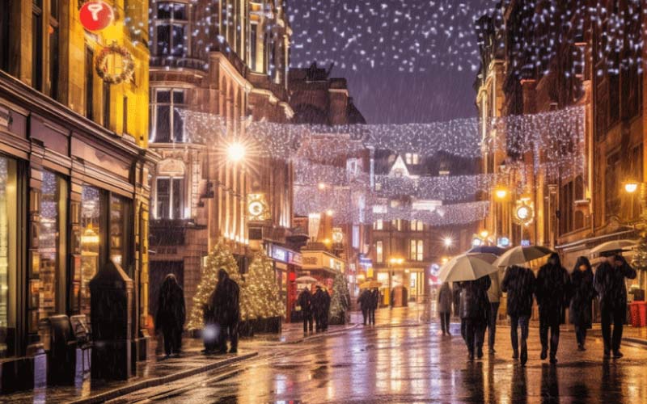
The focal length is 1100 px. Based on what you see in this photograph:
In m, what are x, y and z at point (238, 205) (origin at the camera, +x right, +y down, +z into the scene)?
(-3.84, 0.17, 49.91)

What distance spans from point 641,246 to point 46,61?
812 inches

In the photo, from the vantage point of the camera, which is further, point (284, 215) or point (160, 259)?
point (284, 215)

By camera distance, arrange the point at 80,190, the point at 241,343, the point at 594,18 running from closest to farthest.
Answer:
the point at 80,190
the point at 241,343
the point at 594,18

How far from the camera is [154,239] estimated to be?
4219 centimetres

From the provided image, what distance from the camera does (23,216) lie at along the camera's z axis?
58.1 feet

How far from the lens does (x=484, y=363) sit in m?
19.0

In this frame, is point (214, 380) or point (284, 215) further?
point (284, 215)

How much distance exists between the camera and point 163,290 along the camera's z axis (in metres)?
24.6

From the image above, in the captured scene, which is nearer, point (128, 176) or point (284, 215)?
point (128, 176)

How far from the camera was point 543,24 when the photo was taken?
68062 mm

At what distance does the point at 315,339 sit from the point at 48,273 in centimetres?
1621

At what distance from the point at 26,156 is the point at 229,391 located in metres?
5.37

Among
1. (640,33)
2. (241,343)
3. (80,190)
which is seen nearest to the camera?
(80,190)

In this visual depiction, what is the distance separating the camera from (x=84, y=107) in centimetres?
2214

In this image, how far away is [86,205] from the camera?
22359mm

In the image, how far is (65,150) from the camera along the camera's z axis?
66.2ft

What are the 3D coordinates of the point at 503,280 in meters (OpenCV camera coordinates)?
(3.11, 1.36, 19.02)

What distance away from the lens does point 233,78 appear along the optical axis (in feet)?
159

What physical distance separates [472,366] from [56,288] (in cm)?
760

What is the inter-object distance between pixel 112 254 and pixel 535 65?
173ft

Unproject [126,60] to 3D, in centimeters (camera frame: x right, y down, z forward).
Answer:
(-408, -294, 2278)

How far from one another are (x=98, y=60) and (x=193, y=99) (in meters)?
20.6
